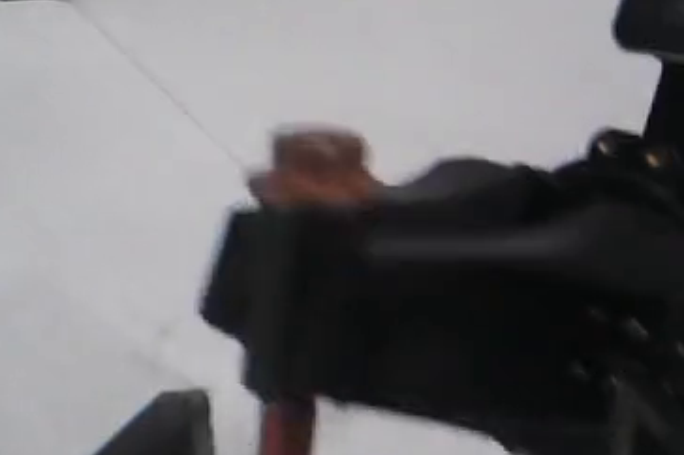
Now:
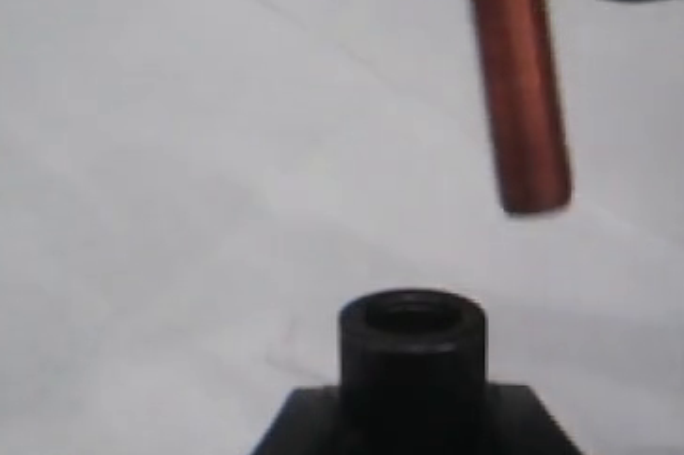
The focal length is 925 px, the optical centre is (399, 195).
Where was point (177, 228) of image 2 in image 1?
[113, 368]
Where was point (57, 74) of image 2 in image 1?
[30, 183]
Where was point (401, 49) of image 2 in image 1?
hidden
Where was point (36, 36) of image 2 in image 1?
[18, 141]
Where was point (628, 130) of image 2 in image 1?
hidden
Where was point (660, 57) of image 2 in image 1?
hidden
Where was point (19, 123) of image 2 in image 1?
out of view
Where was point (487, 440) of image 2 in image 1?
on the gripper
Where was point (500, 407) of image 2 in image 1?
on the gripper
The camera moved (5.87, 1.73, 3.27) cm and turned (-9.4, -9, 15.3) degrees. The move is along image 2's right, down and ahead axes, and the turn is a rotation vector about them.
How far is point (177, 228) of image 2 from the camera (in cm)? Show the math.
Same point in image 1: (113, 368)
Lens distortion: small
With the camera's turn undone = (113, 368) rotated by (9.4, 9, -15.3) degrees = (302, 259)
Disparity in x = 302 - 177 = 125 px
Pixels from centre = 302 - 399 = -97 px
Depth = (focal length × move right - pixels from centre × move ahead) / disparity = (925 × 5.87 - (-97) × 3.27) / 125 = (5429.75 - (-317.19)) / 125 = 5746.94 / 125 = 46.0 cm
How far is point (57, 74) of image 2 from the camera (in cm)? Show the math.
Same point in image 1: (30, 183)
Lens distortion: small
With the camera's turn undone = (30, 183) rotated by (9.4, 9, -15.3) degrees = (176, 111)
Disparity in x = 176 - 57 = 119 px
Pixels from centre = 176 - 399 = -223 px
Depth = (focal length × move right - pixels from centre × move ahead) / disparity = (925 × 5.87 - (-223) × 3.27) / 119 = (5429.75 - (-729.21)) / 119 = 6158.96 / 119 = 51.8 cm
